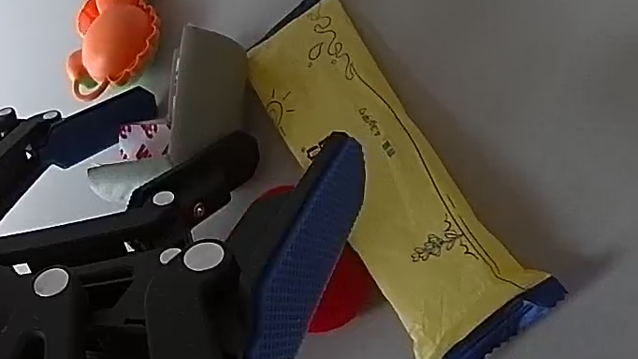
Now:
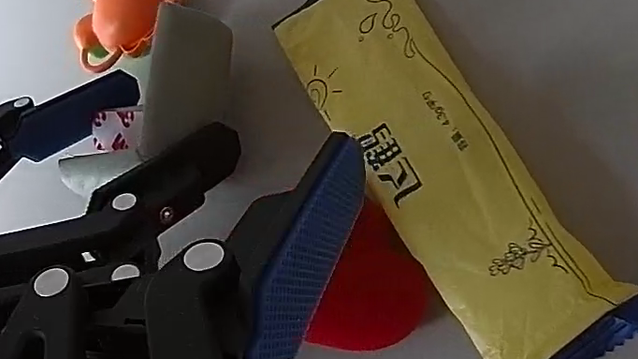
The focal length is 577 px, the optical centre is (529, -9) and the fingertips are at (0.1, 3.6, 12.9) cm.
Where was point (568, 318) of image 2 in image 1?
[479, 299]
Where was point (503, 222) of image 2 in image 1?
[423, 216]
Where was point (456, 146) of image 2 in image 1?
[386, 153]
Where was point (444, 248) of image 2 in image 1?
[375, 240]
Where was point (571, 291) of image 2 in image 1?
[480, 275]
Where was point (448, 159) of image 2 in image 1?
[379, 164]
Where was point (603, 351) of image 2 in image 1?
[516, 330]
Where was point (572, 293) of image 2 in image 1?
[481, 277]
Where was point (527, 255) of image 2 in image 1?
[443, 244]
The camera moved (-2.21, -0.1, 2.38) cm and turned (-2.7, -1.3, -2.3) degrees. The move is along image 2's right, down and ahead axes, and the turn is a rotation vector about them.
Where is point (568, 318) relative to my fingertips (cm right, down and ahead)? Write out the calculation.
Match in image 1: (479, 299)
Lens distortion: too large to triangulate
Depth: about 11.8 cm
Right of the camera: about 0.9 cm
Down from the camera: about 7.6 cm
Offset = (right, down, depth) - fingertips = (0.9, 7.6, 11.8) - (0.1, 3.6, 12.9) = (0.8, 4.0, -1.1) cm
Is that point where the fingertips would close? no
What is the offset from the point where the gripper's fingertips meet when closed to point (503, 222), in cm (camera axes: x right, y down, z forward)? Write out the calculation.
Match in image 1: (423, 216)
Lens distortion: too large to triangulate
Depth: about 13.0 cm
Right of the camera: about -0.6 cm
Down from the camera: about 5.5 cm
Offset = (right, down, depth) - fingertips = (-0.6, 5.5, 13.0) - (0.1, 3.6, 12.9) = (-0.7, 1.9, 0.1) cm
Is that point where the fingertips would close? no
